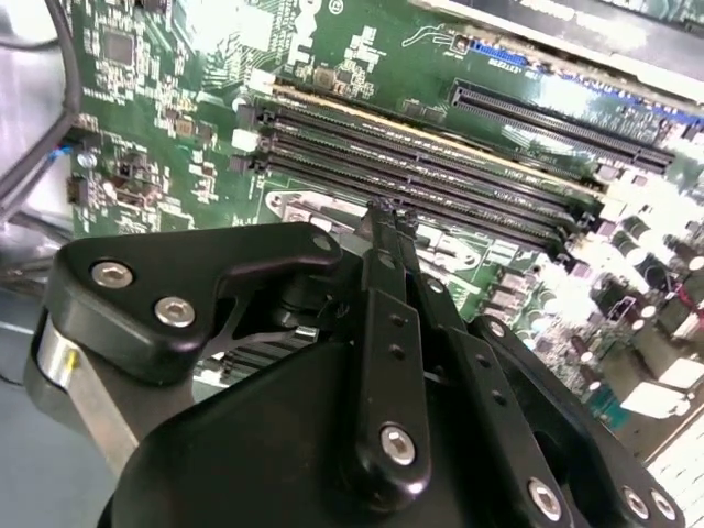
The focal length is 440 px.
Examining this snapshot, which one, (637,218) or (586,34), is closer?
(586,34)

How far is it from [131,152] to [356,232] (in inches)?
4.51

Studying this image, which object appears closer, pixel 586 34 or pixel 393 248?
pixel 586 34

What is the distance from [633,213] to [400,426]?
0.572ft

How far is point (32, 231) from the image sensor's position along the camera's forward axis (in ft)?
0.79

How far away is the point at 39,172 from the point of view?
0.549 ft

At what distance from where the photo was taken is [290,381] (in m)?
0.07

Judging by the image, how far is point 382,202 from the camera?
6.43 inches

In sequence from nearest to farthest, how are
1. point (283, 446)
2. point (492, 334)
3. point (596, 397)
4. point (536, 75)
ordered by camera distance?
point (283, 446)
point (492, 334)
point (536, 75)
point (596, 397)

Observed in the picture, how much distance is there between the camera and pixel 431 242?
20.1 centimetres

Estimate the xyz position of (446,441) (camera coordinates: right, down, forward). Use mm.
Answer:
(17, 32, 77)

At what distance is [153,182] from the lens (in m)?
0.20

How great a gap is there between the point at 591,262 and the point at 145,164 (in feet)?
0.65

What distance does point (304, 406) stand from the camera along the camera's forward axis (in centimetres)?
7.1

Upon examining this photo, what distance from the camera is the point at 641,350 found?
0.21 meters

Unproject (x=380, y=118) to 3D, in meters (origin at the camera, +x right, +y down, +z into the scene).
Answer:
(0.012, -0.057, 0.173)

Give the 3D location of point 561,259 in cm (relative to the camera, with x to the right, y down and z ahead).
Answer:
(9.0, -0.1, 18.5)

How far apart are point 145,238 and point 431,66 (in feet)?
0.42

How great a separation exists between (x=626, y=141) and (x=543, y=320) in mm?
88

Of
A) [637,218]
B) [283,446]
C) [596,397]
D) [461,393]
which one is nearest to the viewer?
[283,446]

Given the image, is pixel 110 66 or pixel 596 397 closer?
pixel 110 66

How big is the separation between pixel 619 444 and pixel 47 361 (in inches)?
4.42

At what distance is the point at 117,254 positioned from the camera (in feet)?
0.25
